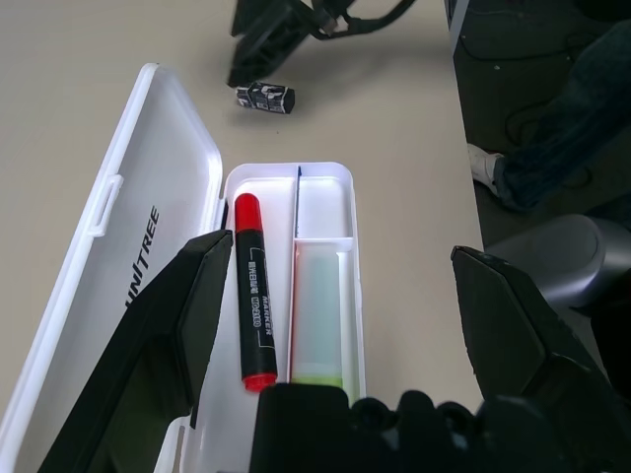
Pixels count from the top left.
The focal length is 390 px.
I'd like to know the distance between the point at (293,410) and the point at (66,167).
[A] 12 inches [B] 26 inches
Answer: A
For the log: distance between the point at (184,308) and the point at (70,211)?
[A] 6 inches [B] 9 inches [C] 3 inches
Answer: B
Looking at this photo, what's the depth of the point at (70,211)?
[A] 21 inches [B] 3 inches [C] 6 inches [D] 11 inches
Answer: D
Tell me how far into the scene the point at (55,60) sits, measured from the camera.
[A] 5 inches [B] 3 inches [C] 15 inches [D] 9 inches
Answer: C
